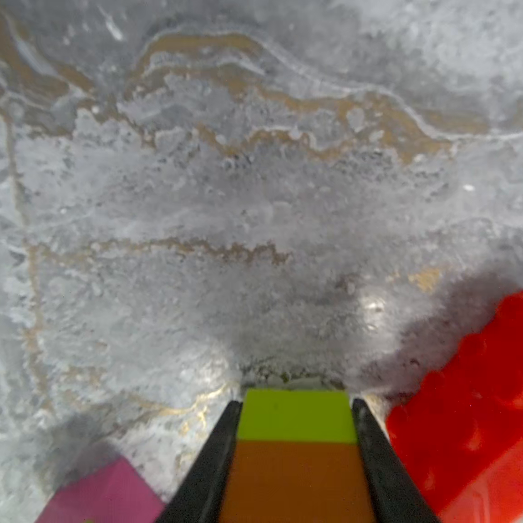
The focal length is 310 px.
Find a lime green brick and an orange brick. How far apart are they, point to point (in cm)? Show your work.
Lime green brick: pixel (283, 415), depth: about 8.3 cm
Orange brick: pixel (292, 482), depth: about 6.8 cm
Gap across the image: about 0.7 cm
Depth gap = 8.3 - 6.8 = 1.5 cm
Straight-line distance = sqrt(gap across the image^2 + depth gap^2) = sqrt(0.7^2 + 1.5^2) = 1.7 cm
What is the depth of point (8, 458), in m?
0.10
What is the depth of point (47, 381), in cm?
9.9
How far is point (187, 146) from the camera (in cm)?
8.4
